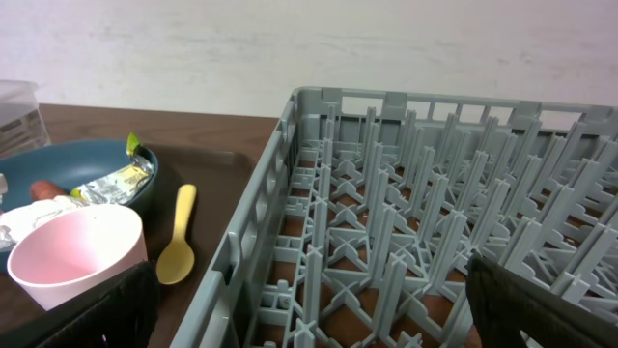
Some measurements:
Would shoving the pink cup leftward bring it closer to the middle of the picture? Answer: No.
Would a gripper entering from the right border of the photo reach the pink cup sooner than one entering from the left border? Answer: No.
